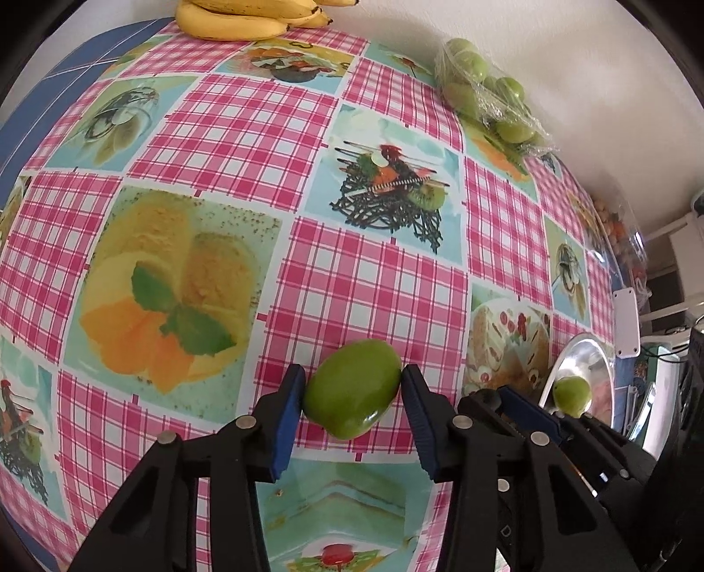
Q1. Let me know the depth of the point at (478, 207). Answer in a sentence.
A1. The picture puts the point at (478, 207) at a depth of 20.3 cm.

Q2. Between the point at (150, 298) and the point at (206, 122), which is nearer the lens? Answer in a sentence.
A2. Of the point at (150, 298) and the point at (206, 122), the one nearer the lens is the point at (150, 298).

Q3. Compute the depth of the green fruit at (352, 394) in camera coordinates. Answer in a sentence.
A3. The green fruit at (352, 394) is at a depth of 10.5 cm.

